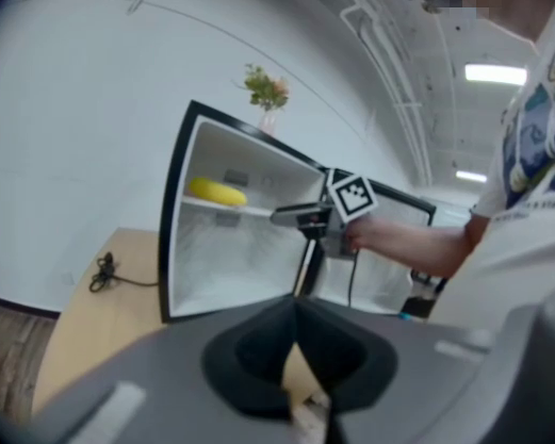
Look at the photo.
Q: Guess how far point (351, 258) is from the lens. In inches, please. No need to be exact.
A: 11 inches
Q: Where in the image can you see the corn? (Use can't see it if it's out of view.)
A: (217, 193)
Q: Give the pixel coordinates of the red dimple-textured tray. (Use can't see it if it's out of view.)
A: can't see it
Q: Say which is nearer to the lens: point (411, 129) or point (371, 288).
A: point (371, 288)
